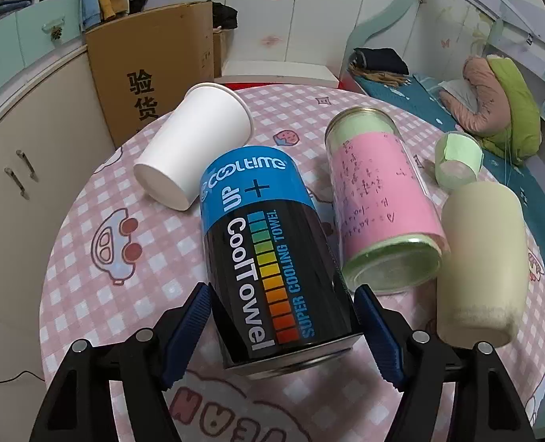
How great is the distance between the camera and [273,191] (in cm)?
11.1

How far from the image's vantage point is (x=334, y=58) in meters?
1.286

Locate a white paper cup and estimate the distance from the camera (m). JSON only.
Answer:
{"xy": [194, 151], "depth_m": 0.156}

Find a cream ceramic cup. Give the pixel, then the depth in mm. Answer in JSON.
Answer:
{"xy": [481, 257], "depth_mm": 101}

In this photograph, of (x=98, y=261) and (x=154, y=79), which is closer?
(x=98, y=261)

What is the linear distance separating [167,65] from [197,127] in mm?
765

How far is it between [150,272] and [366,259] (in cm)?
13.6

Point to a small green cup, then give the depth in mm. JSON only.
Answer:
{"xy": [457, 158], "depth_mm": 184}

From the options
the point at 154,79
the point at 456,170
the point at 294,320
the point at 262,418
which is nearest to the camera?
the point at 294,320

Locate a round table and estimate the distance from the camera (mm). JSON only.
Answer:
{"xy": [84, 294], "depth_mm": 132}

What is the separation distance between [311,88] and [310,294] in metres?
0.345

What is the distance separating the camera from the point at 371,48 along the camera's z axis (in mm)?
1182

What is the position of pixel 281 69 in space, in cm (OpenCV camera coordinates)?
(4.4, -85.4, 118.3)

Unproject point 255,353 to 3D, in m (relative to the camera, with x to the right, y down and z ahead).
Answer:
(-0.006, 0.046, 0.076)

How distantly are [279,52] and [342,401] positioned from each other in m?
1.624

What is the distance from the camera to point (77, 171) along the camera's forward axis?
67.7 centimetres

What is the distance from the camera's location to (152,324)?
0.423ft

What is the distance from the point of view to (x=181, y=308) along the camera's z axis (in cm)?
8.8

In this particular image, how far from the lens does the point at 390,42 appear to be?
1129 millimetres

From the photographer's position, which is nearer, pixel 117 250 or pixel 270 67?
pixel 117 250

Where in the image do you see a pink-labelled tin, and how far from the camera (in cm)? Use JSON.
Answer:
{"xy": [381, 207], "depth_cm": 11.6}

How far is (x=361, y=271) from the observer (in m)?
0.121
